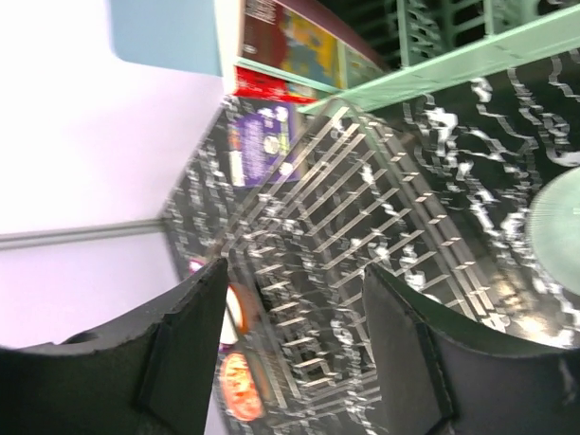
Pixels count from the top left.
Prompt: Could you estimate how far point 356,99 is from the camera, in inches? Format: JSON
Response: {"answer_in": 17.6}

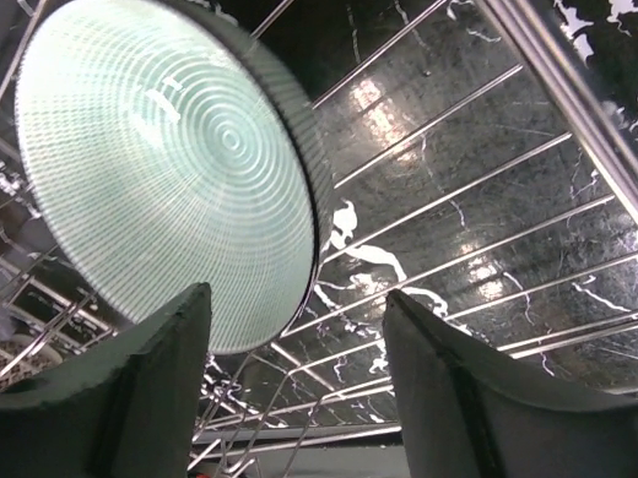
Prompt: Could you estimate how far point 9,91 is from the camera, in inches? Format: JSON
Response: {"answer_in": 9.0}

